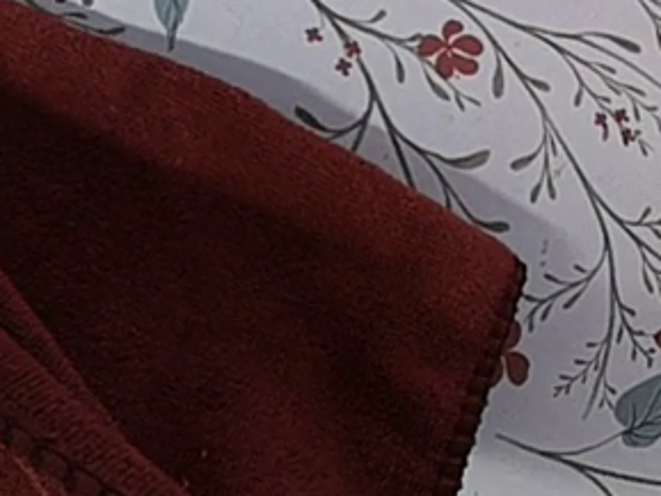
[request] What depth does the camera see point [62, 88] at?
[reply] Approximately 15.9 cm.
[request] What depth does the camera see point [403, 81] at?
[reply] Approximately 18.7 cm.
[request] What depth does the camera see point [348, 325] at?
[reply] Approximately 15.9 cm.
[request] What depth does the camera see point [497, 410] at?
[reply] Approximately 18.5 cm.
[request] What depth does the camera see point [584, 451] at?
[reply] Approximately 18.8 cm.
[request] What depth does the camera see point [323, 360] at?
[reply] Approximately 15.6 cm.
